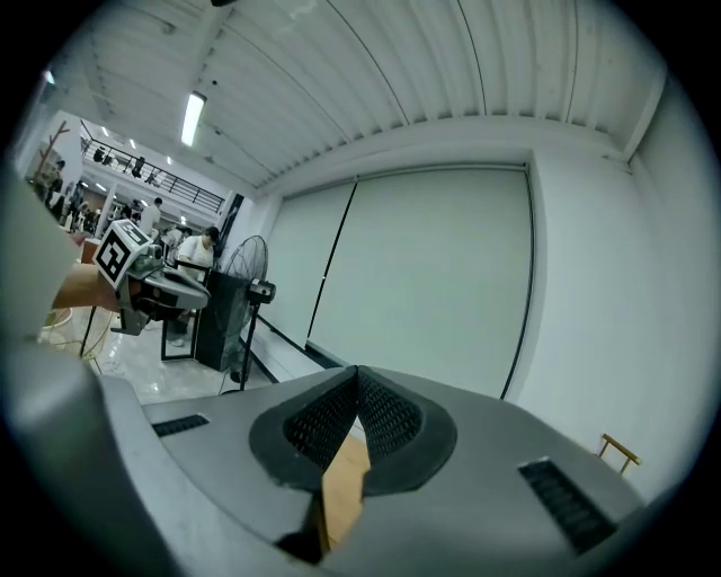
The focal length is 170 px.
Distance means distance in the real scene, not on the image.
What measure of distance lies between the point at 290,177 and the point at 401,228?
219.7cm

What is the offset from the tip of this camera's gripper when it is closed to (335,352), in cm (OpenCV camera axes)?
(-23.8, 55.5, 140.4)

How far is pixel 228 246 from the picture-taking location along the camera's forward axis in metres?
3.68

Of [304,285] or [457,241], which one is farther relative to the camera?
[304,285]

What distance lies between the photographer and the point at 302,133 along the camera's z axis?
160.0cm

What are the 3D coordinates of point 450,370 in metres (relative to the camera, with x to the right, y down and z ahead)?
(0.595, 0.562, 1.002)

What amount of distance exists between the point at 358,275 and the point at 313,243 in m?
0.83

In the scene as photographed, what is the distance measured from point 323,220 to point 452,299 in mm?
1683

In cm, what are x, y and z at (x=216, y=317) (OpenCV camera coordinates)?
(-148.0, 31.3, 142.1)

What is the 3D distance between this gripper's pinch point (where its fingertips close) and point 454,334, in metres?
1.16

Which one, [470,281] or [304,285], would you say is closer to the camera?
[470,281]

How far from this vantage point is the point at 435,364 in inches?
41.79

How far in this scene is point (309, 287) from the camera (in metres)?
1.86

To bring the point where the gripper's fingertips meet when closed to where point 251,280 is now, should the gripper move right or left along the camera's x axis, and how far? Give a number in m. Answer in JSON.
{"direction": "left", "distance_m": 0.798}

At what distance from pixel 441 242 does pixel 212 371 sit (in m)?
2.53

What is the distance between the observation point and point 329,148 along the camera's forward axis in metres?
1.81

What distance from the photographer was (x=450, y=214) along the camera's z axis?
3.965ft

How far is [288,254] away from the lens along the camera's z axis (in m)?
2.25

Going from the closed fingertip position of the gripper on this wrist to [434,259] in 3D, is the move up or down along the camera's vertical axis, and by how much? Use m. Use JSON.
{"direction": "up", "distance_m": 0.257}

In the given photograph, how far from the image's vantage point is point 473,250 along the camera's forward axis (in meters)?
1.07

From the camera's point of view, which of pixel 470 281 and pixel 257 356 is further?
pixel 257 356

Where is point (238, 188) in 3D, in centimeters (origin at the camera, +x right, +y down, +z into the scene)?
(-267.0, -212.5, 291.0)

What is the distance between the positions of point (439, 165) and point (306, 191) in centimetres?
196.8

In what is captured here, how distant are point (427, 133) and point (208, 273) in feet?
8.16

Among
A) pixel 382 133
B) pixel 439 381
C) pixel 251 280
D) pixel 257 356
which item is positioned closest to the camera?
pixel 439 381

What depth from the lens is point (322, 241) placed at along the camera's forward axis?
191.4 cm

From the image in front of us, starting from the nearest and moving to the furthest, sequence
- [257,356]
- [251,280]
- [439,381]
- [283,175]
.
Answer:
1. [439,381]
2. [251,280]
3. [257,356]
4. [283,175]
